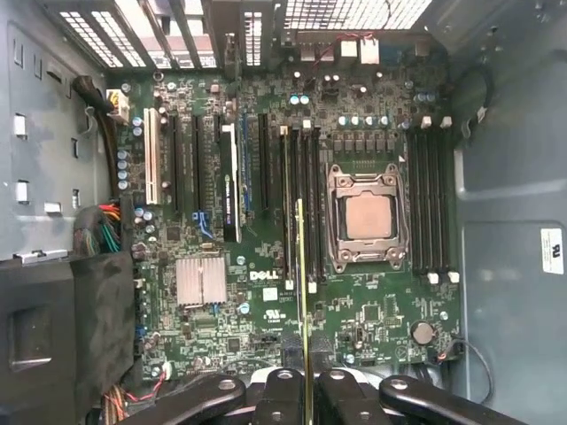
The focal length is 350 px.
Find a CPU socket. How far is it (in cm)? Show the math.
Location: (367, 226)
Endpoints: (364, 174), (369, 261)
Span in the image = √((369 − 364)² + (261 − 174)²) = 87 px
Physical span ≈ 8.3 cm
Distance from the camera = focal length × physical span / span in the image = 350 × 8.3 / 87 = 33.4 cm
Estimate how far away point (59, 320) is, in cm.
19.9
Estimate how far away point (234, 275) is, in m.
0.329
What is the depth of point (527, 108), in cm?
25.6
